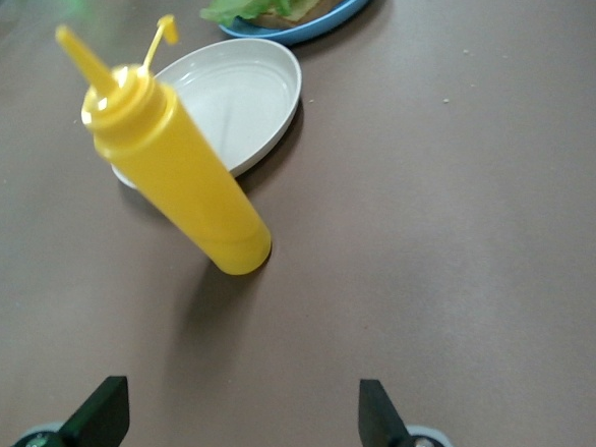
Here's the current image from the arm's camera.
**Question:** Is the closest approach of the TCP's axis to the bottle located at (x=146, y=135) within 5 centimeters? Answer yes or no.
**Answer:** No

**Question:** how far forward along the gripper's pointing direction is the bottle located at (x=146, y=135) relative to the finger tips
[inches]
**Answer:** 1.1 inches

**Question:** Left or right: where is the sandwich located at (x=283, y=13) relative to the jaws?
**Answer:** Right

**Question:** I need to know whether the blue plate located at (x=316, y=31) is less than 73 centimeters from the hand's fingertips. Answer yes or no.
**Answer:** Yes

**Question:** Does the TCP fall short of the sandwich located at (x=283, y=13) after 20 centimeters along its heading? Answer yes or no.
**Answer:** Yes

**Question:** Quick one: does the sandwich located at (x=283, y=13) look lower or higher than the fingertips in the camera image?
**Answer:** Higher

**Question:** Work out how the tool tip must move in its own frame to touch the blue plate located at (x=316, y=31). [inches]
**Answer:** 2.2 inches right / 9.5 inches up / 9.7 inches forward

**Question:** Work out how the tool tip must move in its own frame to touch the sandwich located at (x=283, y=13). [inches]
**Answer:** 0.9 inches right / 10.6 inches up / 10.8 inches forward

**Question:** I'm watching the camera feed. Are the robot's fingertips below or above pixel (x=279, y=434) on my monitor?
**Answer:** Above

